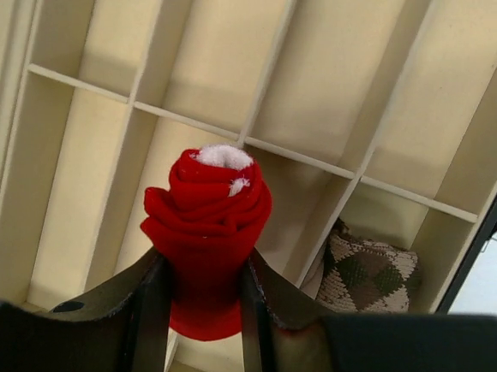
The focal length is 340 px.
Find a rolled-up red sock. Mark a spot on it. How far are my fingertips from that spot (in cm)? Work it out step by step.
Where the fingertips would meet: pixel (208, 247), depth ≈ 14.9 cm
Rolled-up red sock: pixel (204, 224), depth ≈ 11.5 cm
Ahead = object depth - fingertip depth = 11.5 - 14.9 = -3.4 cm
Right of the fingertips ≈ 0.0 cm
Down from the fingertips ≈ -1.2 cm
Straight-line distance = √(ahead² + right² + down²) = √((-3.4)² + 0.0² + (-1.2)²) = 3.6 cm
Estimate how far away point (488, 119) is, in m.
0.17
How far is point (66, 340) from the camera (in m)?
0.03
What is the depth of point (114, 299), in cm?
7.8
